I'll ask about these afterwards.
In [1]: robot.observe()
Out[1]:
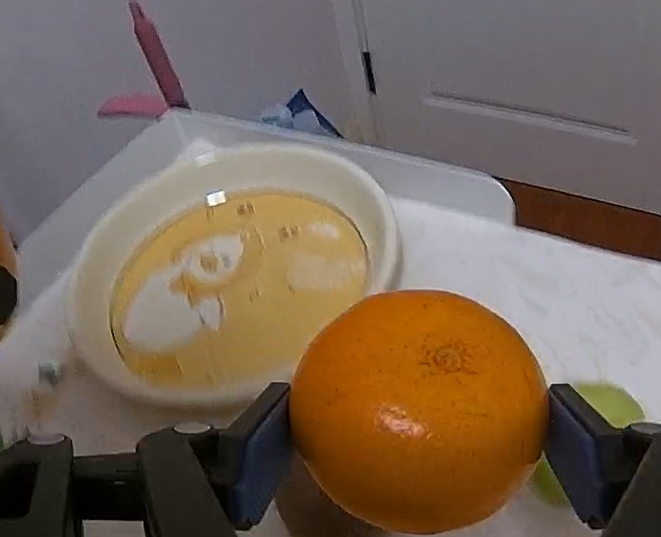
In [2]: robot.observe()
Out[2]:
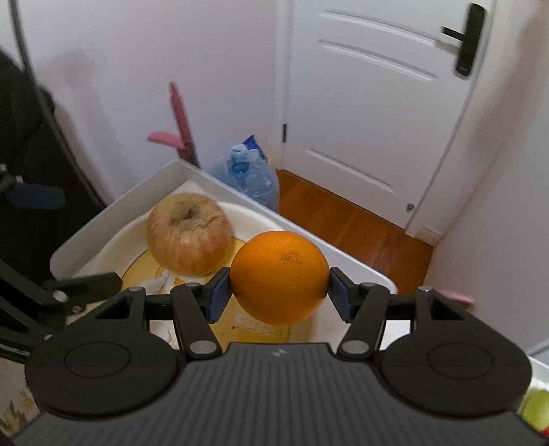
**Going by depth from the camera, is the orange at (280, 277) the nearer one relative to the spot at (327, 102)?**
Yes

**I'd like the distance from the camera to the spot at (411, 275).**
42.5 in

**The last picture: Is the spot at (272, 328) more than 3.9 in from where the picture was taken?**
Yes

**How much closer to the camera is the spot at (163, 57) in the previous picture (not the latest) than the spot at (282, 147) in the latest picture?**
29.3 in

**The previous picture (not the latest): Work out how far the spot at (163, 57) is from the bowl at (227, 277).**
12.6 in

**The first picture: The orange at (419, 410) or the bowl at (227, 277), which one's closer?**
The orange

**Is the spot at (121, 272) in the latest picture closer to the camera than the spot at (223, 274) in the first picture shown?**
Yes

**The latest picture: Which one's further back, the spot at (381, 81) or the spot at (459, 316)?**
The spot at (381, 81)

